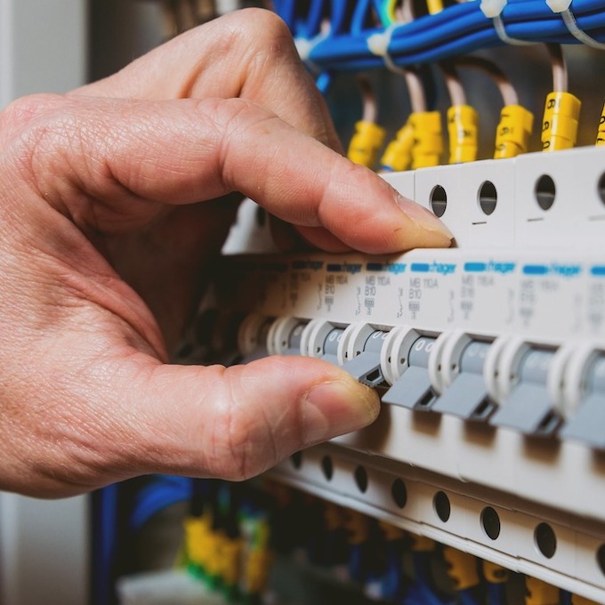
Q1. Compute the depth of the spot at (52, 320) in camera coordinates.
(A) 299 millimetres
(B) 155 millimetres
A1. (A) 299 millimetres

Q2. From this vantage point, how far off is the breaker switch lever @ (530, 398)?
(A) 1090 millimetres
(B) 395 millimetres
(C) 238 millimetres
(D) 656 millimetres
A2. (C) 238 millimetres

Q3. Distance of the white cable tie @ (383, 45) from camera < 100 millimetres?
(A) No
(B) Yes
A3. (A) No

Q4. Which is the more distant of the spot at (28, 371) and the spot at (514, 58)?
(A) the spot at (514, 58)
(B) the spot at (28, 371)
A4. (A) the spot at (514, 58)

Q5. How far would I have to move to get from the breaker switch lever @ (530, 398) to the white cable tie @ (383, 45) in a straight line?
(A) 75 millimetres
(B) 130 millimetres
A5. (B) 130 millimetres

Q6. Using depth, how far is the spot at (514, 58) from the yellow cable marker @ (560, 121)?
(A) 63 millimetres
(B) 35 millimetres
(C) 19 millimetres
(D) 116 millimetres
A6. (A) 63 millimetres

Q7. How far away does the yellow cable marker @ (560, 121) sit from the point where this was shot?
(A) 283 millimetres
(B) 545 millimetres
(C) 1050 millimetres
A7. (A) 283 millimetres

